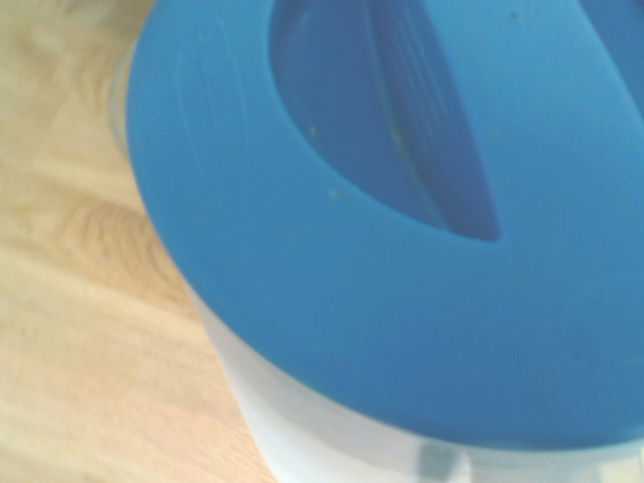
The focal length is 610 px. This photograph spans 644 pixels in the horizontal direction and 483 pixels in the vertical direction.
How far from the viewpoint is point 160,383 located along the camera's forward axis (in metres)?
0.380

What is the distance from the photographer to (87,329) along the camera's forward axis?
38.0 centimetres

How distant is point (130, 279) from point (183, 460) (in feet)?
0.380

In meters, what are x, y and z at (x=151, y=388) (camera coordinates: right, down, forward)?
(-0.106, 0.094, 0.378)

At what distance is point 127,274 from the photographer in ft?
1.274

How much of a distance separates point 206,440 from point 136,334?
7.8 cm

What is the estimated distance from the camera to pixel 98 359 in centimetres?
37.8

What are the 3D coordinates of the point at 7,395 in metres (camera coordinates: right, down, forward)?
(-0.189, 0.096, 0.368)

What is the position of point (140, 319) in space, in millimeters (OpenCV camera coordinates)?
(-115, 53, 385)

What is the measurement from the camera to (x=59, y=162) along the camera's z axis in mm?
392

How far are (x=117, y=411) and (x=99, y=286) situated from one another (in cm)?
7.7

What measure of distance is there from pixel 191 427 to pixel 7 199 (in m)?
0.182

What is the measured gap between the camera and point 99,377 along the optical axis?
0.377m

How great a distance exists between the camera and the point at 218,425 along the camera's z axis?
1.246 ft

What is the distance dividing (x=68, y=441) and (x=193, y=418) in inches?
2.89

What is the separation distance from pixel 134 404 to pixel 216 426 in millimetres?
52

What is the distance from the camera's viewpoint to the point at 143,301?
38.7 centimetres

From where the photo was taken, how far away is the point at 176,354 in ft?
1.260
